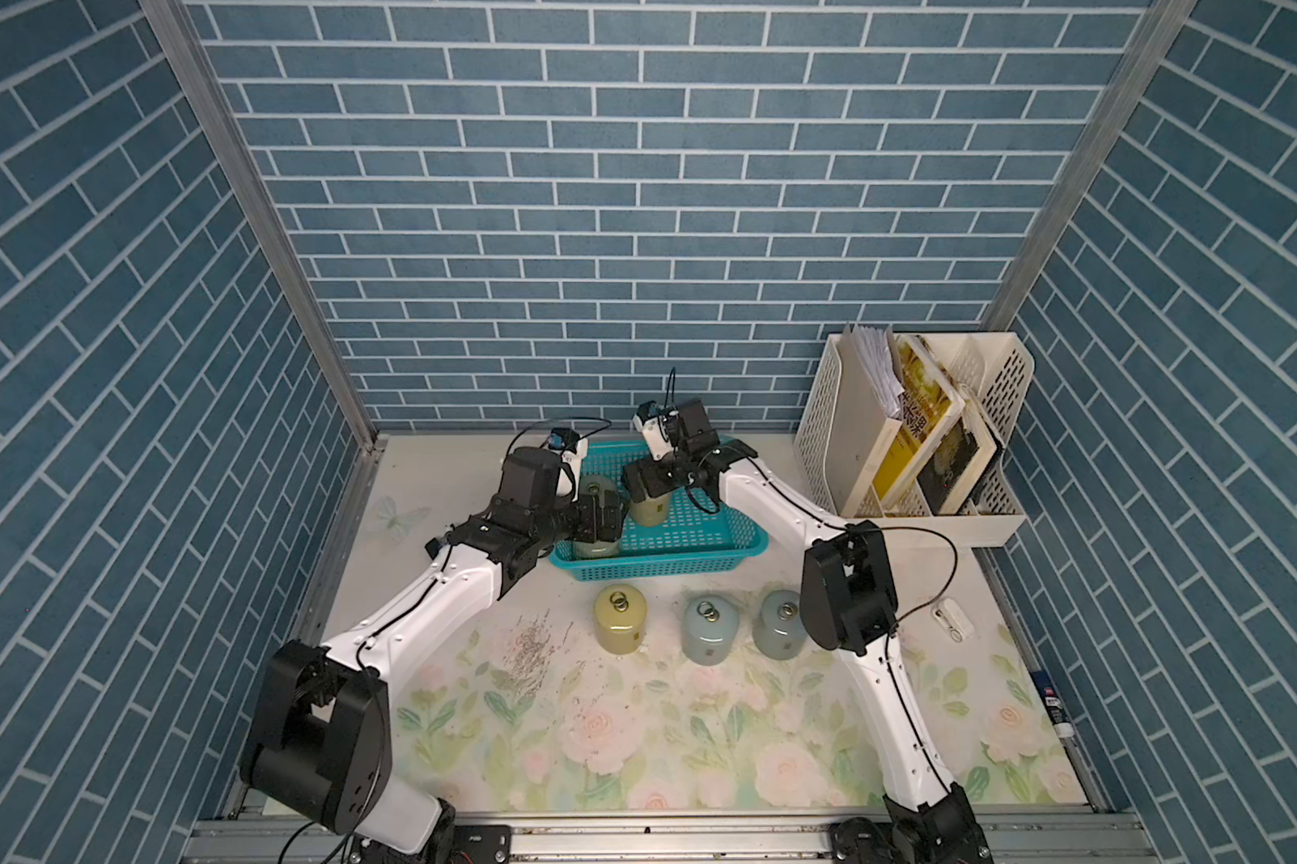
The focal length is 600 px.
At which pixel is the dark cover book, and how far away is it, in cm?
(947, 476), 102.3 cm
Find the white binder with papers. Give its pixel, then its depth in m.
(869, 382), 0.887 m
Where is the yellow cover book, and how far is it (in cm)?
(932, 401), 94.2 cm
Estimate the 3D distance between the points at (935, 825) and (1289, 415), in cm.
55.6
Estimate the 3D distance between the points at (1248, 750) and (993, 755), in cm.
26.9
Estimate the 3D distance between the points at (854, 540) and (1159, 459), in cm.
43.9
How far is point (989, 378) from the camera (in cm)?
109.3
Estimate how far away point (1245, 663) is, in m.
0.647
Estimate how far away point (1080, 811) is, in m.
0.826
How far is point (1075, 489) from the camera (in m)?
0.891
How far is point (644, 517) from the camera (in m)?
1.093
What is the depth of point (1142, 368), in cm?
77.3
